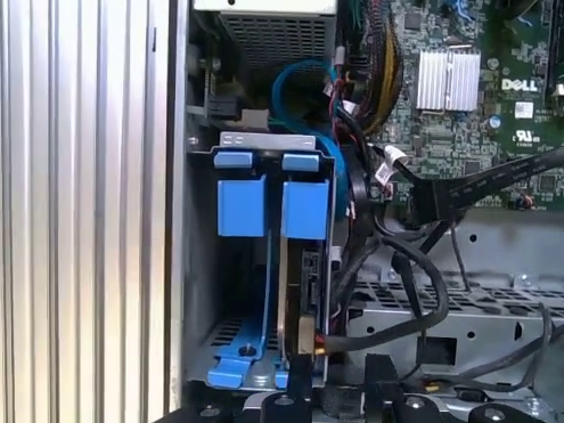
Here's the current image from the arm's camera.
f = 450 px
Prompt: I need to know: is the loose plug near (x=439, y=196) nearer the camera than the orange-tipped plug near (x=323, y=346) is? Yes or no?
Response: yes

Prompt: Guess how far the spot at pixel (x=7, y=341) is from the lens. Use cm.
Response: 38.8cm

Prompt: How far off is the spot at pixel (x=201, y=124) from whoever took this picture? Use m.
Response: 0.220m

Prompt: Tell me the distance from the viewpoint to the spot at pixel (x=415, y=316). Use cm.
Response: 26.3cm

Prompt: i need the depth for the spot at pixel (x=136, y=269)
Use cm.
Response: 37.6cm

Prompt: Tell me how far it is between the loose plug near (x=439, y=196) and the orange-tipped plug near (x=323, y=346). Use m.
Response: 0.098m

